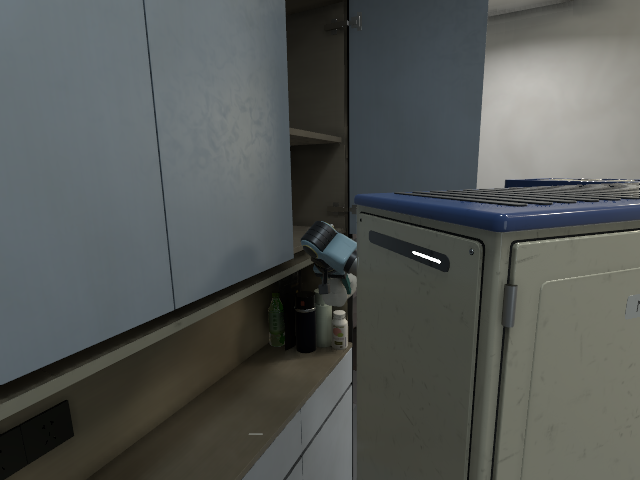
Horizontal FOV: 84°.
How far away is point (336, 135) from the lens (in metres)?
1.269

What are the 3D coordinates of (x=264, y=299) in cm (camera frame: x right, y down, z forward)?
(-21.6, 23.1, 138.0)

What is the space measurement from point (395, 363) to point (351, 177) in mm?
932

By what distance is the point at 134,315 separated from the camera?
539 mm

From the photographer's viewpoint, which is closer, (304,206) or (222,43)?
(222,43)

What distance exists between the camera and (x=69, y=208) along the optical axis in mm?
447

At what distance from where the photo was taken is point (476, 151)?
110.6cm

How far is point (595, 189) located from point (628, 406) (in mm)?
272

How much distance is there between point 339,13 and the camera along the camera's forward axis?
118.8 centimetres

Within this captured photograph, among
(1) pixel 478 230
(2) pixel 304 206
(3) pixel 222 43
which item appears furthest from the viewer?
(2) pixel 304 206

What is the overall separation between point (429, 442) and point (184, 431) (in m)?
0.810

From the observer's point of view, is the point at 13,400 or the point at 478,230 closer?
the point at 478,230

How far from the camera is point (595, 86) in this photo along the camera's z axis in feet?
6.572

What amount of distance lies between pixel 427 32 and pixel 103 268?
1.107 m

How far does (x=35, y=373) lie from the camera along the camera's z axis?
0.460 m

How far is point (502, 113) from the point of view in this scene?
2.227 metres

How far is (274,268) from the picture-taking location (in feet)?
3.083

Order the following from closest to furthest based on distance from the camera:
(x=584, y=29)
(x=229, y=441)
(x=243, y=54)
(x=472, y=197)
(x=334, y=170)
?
(x=472, y=197) → (x=243, y=54) → (x=229, y=441) → (x=334, y=170) → (x=584, y=29)

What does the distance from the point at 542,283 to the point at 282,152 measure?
0.699 metres

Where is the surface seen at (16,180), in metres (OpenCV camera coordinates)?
(-0.339, -0.066, 0.396)

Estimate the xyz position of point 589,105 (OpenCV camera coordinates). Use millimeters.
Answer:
(1540, -769, 2030)

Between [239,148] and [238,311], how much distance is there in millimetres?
686
